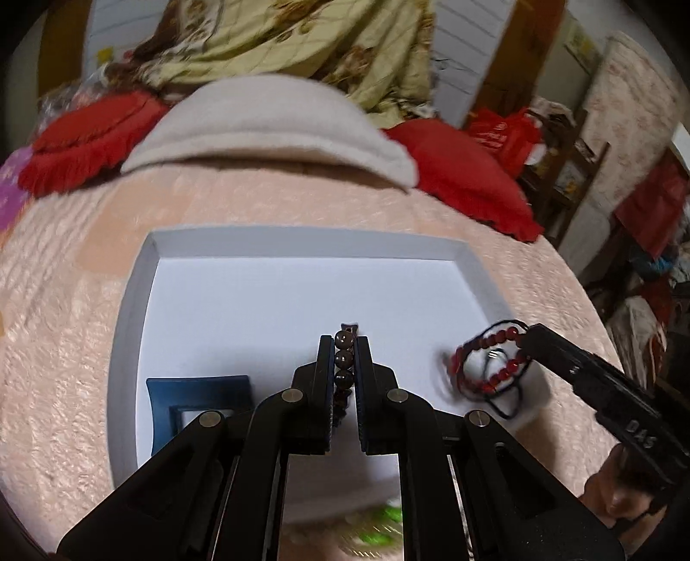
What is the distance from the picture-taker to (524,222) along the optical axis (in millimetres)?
433

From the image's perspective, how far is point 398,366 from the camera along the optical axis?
0.198 metres

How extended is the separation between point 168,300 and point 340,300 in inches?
5.66

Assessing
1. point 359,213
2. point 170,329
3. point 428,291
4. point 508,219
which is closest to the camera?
point 170,329

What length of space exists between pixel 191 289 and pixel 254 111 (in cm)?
25.0

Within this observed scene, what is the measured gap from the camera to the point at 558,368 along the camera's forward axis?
104 mm

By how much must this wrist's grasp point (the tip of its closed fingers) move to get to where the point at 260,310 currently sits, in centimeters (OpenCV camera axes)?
(-6.3, -1.3, 6.8)

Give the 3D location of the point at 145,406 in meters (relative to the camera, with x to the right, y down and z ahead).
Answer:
(-0.129, 0.081, 0.125)

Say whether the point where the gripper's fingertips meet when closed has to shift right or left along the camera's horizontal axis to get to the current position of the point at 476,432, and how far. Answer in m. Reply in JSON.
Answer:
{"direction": "right", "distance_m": 0.038}

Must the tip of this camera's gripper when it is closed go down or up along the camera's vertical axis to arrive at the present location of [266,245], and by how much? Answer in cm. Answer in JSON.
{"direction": "up", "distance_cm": 6.8}

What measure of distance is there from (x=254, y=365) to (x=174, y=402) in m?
0.065

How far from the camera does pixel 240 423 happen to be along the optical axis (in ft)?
0.223

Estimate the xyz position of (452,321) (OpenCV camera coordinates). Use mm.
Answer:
(110, 38, 246)

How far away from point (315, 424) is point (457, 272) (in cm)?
28.1

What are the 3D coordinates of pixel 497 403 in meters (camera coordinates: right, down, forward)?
(0.142, 0.110, 0.195)

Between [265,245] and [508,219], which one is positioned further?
[508,219]

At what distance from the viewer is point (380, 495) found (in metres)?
0.129

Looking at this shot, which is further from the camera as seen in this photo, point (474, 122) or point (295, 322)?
point (474, 122)

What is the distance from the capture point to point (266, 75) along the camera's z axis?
0.343 metres

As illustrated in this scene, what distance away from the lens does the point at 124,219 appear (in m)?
0.207

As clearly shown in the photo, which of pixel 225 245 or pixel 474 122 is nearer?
pixel 225 245

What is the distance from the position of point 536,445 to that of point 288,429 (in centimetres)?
25.8

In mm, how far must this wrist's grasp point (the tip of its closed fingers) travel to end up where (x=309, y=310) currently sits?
85

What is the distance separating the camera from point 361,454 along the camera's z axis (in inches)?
5.80

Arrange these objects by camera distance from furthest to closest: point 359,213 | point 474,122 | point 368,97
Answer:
point 474,122 > point 368,97 > point 359,213

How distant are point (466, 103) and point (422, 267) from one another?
118.9 cm

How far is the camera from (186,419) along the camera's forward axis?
0.123 metres
